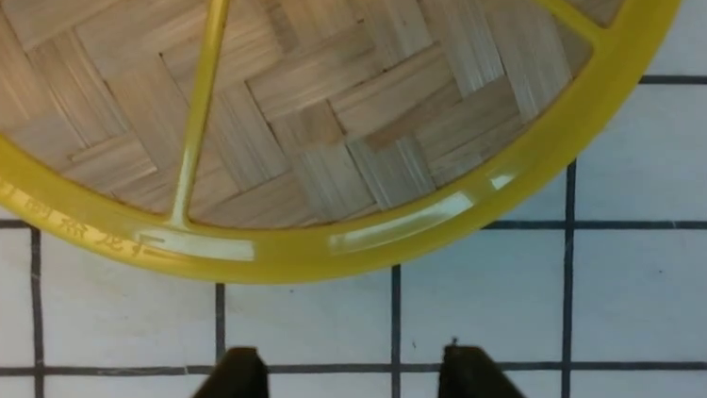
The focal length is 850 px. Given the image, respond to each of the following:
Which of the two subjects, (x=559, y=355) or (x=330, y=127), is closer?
(x=330, y=127)

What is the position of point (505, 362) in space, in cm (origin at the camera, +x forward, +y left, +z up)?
(23.6, -4.2, -4.5)

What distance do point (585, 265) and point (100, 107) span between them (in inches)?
5.27

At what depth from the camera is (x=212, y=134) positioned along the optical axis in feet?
0.643

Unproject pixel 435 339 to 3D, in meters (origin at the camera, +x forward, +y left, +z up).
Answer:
(0.233, -0.023, -0.038)

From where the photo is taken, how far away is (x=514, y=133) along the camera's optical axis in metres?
0.205

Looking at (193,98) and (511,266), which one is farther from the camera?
(511,266)

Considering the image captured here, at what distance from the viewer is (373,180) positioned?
203mm

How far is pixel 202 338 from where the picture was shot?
0.227 m

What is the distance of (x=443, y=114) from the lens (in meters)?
0.201

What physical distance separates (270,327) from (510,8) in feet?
0.338

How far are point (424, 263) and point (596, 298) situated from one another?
49 mm

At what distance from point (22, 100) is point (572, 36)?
0.129 m

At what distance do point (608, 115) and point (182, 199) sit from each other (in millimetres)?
105

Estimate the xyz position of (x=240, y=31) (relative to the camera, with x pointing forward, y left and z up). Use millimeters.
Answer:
(189, 25, 37)

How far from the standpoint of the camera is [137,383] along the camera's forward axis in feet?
0.743

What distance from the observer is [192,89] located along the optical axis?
0.193 m

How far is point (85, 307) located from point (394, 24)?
0.357 feet

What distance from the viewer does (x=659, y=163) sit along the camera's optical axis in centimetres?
23.3

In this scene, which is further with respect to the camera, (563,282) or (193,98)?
(563,282)

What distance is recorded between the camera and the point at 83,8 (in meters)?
0.188
